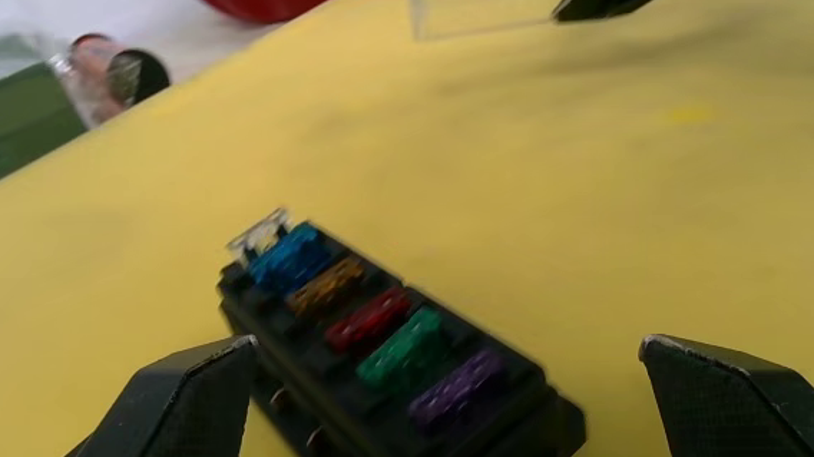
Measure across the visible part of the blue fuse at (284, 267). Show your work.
Real span ≈ 2.2 cm
Endpoints: (259, 287), (321, 239)
Apparent span = √((321 − 259)² + (287 − 239)²) = 78 px
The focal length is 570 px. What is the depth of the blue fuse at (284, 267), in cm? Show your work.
Distance from the camera = focal length × real span / apparent span = 570 × 2.2 / 78 = 16.1 cm
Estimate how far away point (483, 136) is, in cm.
24.6
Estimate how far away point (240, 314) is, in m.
0.15
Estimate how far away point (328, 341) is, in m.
0.13
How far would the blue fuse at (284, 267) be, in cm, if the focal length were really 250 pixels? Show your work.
Distance from the camera = focal length × real span / apparent span = 250 × 2.2 / 78 = 7.1 cm
